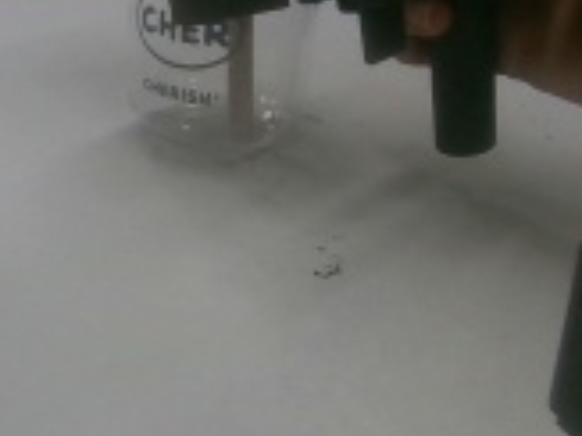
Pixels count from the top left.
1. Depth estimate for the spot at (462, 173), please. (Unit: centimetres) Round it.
Its depth is about 37 cm.
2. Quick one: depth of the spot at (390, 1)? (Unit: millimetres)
I'd say 259 mm.
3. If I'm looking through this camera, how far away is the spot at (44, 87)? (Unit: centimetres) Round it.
I'd estimate 35 cm.
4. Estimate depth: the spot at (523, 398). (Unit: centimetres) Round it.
24 cm or so.
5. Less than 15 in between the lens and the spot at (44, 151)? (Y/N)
Y
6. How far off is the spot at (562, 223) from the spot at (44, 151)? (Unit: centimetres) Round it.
About 21 cm apart.
